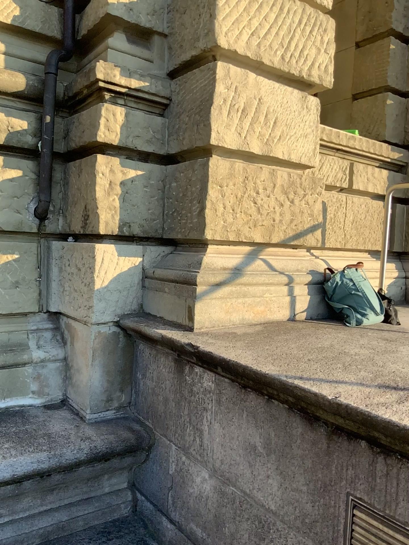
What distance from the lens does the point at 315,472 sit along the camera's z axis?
1.60 metres

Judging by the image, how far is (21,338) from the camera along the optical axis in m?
2.78

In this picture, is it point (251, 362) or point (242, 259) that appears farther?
point (242, 259)

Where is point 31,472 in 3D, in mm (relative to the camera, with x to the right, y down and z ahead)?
(-822, 987, 2162)

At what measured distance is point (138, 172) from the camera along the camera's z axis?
268 cm

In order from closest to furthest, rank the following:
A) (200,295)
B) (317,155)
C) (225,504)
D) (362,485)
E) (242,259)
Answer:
(362,485) < (225,504) < (200,295) < (242,259) < (317,155)

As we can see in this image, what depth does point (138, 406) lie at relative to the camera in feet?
8.96

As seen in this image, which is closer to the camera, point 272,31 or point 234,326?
point 234,326

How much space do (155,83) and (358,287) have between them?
1747 mm

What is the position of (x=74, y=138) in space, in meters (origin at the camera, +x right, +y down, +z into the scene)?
(-0.79, -0.79, 2.77)

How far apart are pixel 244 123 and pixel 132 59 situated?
0.81 m

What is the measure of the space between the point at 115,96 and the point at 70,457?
197cm

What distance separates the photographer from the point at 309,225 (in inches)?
116

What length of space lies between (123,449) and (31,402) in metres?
0.71

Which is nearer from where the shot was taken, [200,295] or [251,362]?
[251,362]

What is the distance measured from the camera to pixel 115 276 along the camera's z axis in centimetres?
260

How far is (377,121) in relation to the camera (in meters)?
4.31

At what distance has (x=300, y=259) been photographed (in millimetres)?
2889

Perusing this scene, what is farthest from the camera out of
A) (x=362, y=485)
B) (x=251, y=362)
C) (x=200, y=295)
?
(x=200, y=295)

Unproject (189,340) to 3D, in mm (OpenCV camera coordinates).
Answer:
(-66, 348, 2121)

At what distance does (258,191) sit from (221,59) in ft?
2.49

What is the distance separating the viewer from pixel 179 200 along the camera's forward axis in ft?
8.69

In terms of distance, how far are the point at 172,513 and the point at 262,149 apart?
2.07 metres
